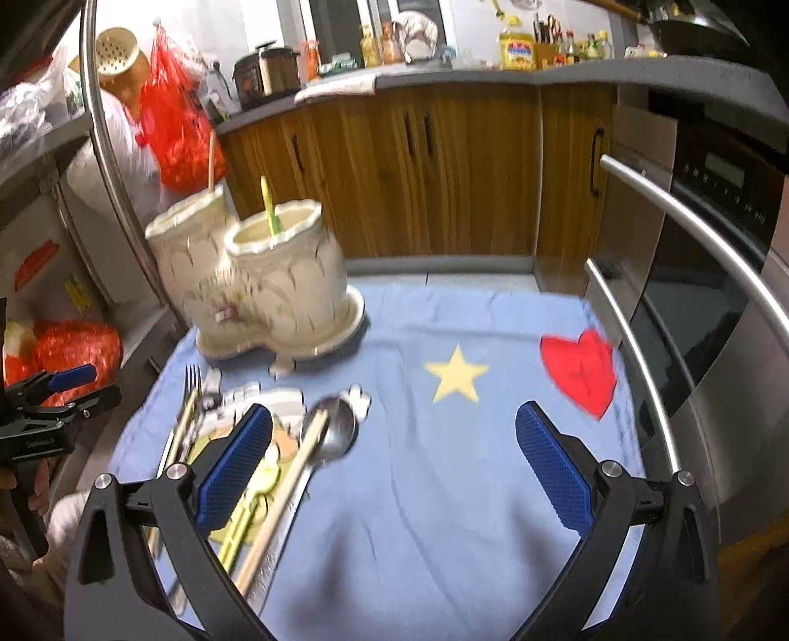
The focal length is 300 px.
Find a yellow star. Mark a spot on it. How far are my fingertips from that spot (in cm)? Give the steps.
Where the fingertips would meet: pixel (393, 407), depth ≈ 12.9 cm
Yellow star: pixel (456, 375), depth ≈ 22.9 cm
Ahead = object depth − fingertip depth = 22.9 − 12.9 = 10.0 cm
Right of the fingertips ≈ 5.0 cm
Down from the fingertips ≈ 0.3 cm
Distance = √(ahead² + right² + down²) = √(10.0² + 5.0² + 0.3²) = 11.2 cm
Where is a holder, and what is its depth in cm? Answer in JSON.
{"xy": [267, 281], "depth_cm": 20.1}
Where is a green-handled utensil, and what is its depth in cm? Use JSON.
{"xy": [269, 207], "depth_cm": 23.7}
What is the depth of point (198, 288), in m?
0.210
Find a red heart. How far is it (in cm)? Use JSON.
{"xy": [582, 370], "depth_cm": 20.7}
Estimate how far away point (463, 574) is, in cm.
12.0
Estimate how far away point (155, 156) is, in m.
0.554
